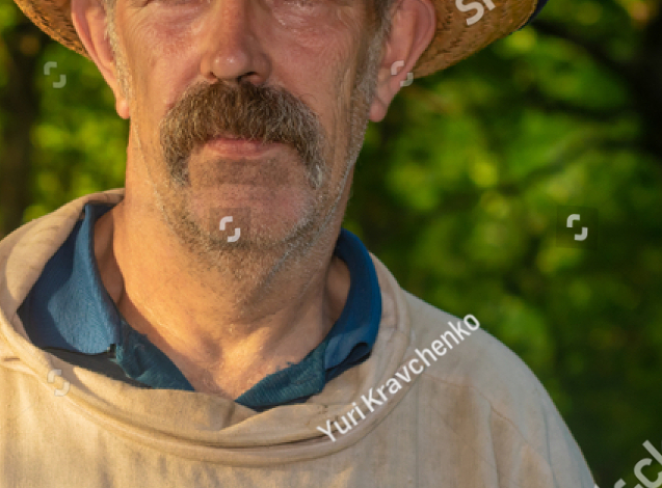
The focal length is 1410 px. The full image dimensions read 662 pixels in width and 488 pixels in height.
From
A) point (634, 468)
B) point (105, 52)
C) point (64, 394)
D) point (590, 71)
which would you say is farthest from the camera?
point (590, 71)

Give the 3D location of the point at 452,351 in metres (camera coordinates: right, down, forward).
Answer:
(0.23, 0.21, 2.77)

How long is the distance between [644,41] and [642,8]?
0.19 metres

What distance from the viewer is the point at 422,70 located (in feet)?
10.7

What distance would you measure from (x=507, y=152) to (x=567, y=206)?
1.70 m

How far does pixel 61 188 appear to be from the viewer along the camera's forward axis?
9707 millimetres

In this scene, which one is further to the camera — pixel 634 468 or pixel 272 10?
pixel 634 468

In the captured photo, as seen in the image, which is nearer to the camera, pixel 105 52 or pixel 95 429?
pixel 95 429

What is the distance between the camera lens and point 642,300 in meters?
7.94

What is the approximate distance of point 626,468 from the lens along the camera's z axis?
698 cm

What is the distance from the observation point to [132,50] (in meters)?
2.68

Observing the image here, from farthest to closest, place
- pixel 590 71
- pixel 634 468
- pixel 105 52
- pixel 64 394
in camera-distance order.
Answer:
pixel 590 71 → pixel 634 468 → pixel 105 52 → pixel 64 394

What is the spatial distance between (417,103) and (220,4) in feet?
20.4

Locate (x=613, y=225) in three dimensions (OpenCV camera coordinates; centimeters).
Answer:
(162, -10, 829)

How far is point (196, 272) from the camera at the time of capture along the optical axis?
104 inches

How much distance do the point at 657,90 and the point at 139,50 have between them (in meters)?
5.70

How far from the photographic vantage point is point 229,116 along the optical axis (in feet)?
8.46

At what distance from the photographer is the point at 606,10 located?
9569 mm

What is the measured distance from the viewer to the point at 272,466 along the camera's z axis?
2.50 meters

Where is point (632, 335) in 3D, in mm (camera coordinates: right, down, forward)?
(1616, 497, 7772)

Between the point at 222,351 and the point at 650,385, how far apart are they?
5003 mm

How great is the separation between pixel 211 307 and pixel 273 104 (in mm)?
401
